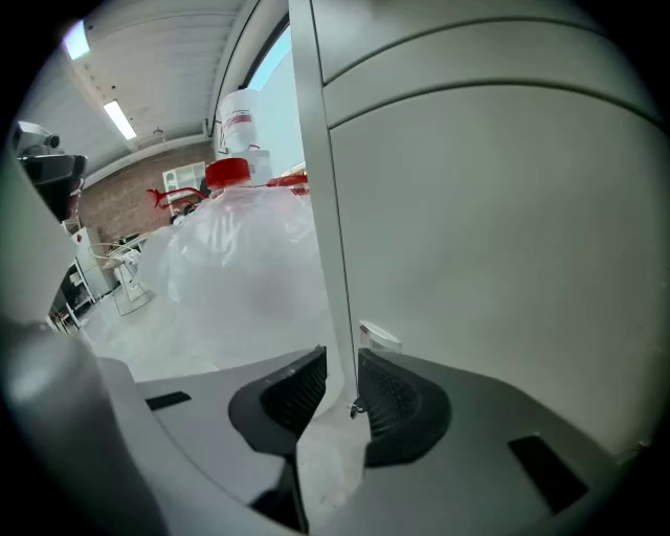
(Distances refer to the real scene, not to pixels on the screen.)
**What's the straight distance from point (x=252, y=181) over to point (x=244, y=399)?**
Looks like 126.0 centimeters.

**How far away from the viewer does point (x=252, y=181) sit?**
Looks like 94.8 centimeters.

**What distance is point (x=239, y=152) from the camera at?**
Roughly 89.3 centimeters.

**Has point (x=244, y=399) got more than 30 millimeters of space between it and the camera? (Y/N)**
Y

